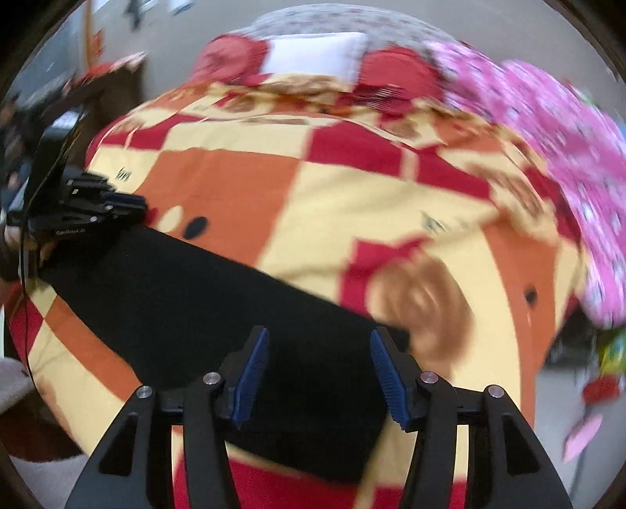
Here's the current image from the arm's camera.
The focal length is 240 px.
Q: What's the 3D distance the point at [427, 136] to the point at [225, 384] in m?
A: 0.687 m.
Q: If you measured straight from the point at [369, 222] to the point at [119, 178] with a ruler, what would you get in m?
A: 0.417 m.
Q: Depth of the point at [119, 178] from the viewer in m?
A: 0.290 m.
